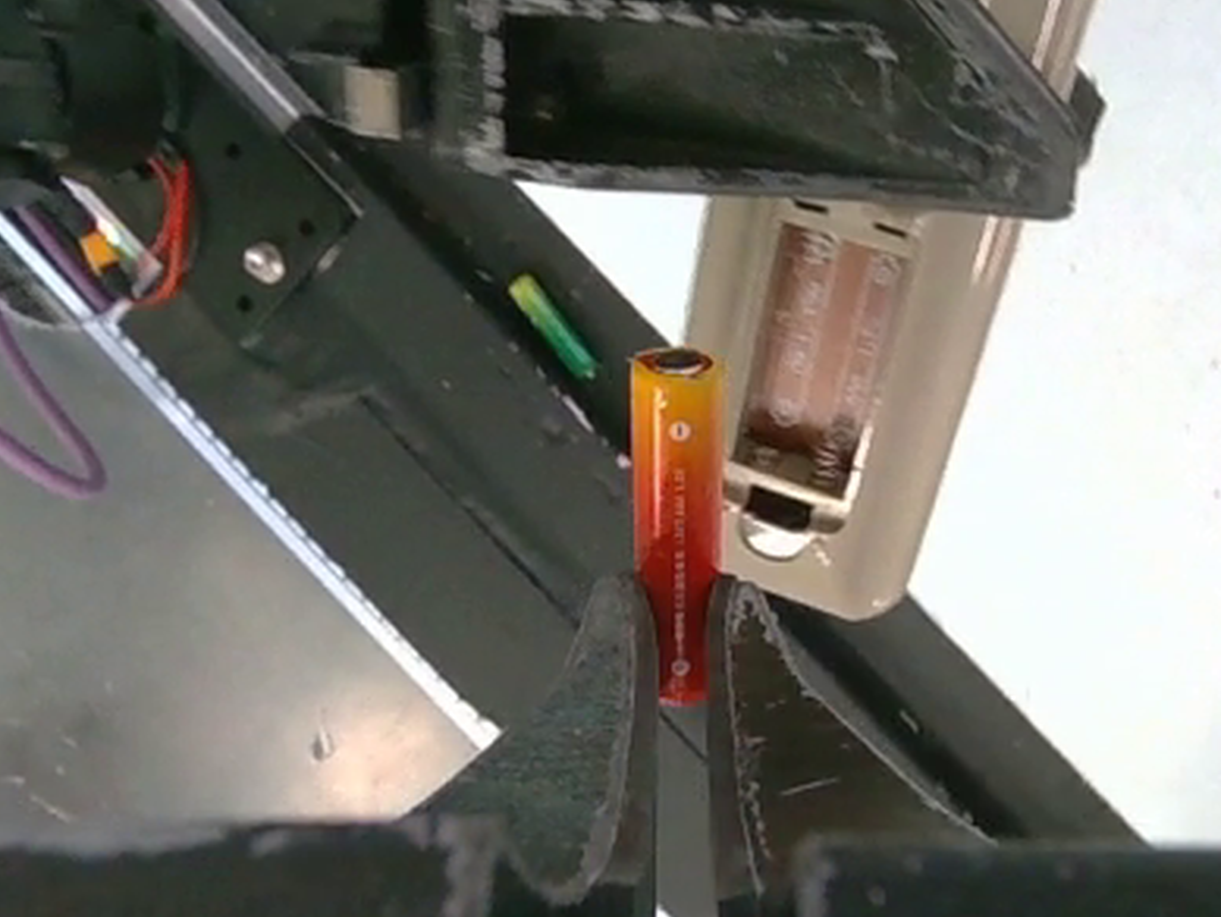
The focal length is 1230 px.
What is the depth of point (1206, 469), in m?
0.405
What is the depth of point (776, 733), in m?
0.094
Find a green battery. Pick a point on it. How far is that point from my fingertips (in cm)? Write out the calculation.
Where the fingertips would meet: pixel (687, 598), depth ≈ 14.9 cm
Green battery: pixel (528, 290), depth ≈ 45.3 cm
Ahead = object depth - fingertip depth = 45.3 - 14.9 = 30.4 cm
Right of the fingertips ≈ -6.1 cm
Down from the fingertips ≈ -7.9 cm
Straight-line distance = sqrt(ahead^2 + right^2 + down^2) = sqrt(30.4^2 + (-6.1)^2 + (-7.9)^2) = 32.0 cm
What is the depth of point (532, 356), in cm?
45.4
